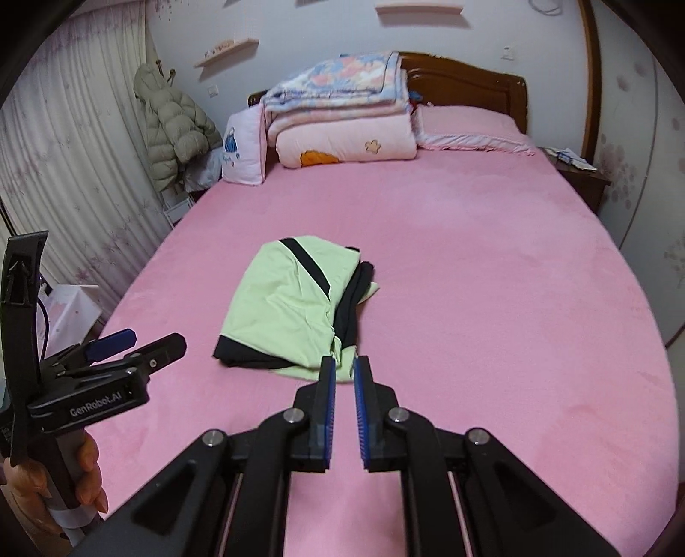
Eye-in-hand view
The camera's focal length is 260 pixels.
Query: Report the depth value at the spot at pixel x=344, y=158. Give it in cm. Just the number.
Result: 103.0
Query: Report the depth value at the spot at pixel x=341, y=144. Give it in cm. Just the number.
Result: 97.9
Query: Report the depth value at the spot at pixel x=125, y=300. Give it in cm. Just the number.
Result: 71.8
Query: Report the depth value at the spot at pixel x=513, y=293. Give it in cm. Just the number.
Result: 48.0
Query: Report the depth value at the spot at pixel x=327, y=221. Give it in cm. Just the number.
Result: 76.0
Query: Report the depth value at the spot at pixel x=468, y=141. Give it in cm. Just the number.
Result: 100.3
